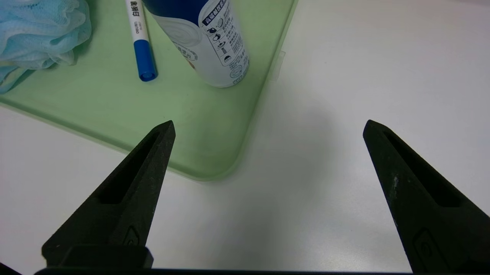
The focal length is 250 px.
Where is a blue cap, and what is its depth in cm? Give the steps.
Location: (147, 71)
Opposite edges: (139, 40), (149, 80)
Size in pixels = √((149 - 139)² + (80 - 40)²) = 41 px
Real size ≈ 4.1 cm
Depth = focal length · real size / size in pixels = 250 · 4.1 / 41 = 25.0 cm
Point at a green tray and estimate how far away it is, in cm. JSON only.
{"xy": [89, 96], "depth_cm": 25.6}
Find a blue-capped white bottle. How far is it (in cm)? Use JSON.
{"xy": [198, 22], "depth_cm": 13.9}
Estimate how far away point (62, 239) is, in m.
0.061
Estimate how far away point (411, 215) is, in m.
0.081
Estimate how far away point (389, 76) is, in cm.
21.3
